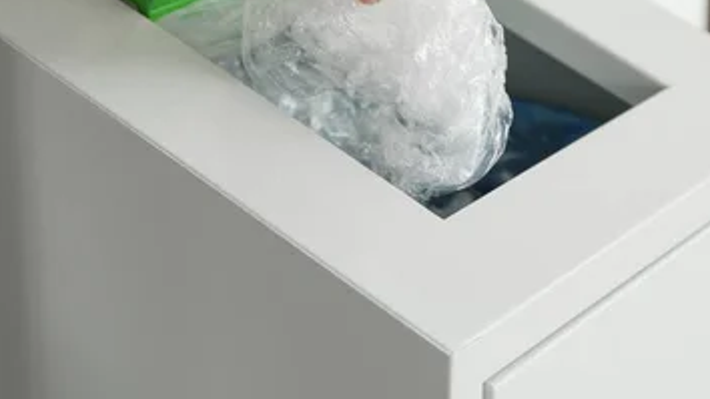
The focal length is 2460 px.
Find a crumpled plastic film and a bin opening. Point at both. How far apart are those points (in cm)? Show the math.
Crumpled plastic film: pixel (422, 19), depth ≈ 130.6 cm
Bin opening: pixel (526, 85), depth ≈ 147.1 cm
Offset across the image ≈ 7.3 cm
Depth offset = 147.1 − 130.6 = 16.5 cm
Distance = √(offset across the image² + depth offset²) = √(7.3² + 16.5²) = 18.0 cm
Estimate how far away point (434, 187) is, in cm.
132.3
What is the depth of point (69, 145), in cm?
126.7
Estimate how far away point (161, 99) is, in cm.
125.1
